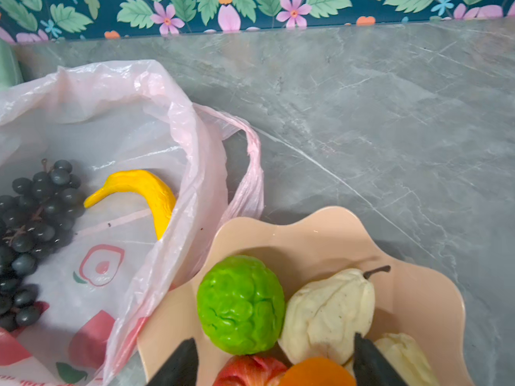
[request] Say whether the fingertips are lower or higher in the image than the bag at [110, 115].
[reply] Lower
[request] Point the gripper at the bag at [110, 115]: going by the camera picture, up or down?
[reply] Up
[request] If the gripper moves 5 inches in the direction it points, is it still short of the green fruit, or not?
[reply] No
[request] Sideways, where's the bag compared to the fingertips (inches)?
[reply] 7.1 inches left
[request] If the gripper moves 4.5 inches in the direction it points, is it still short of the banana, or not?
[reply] Yes
